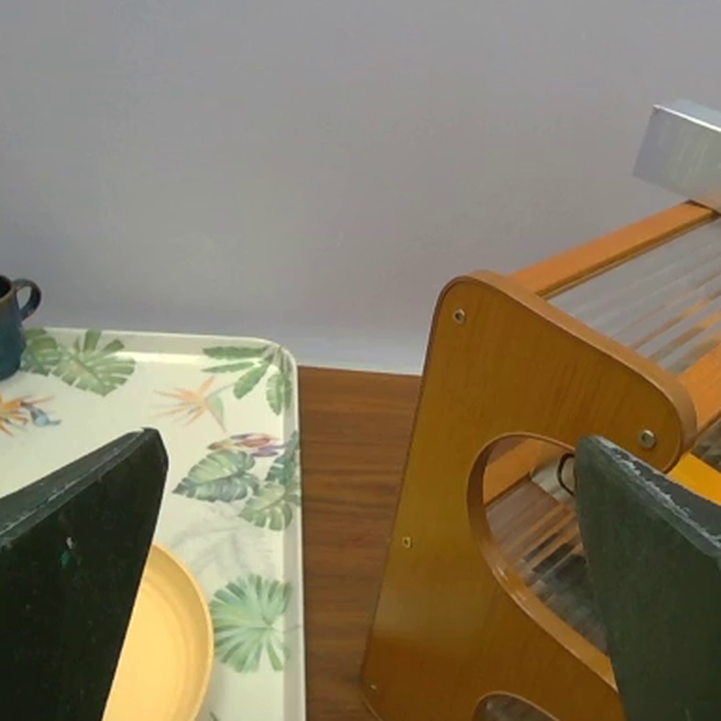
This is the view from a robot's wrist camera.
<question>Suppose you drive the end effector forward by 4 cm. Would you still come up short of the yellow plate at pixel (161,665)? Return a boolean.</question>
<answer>true</answer>
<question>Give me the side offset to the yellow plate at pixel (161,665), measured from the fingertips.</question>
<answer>14 cm to the left</answer>
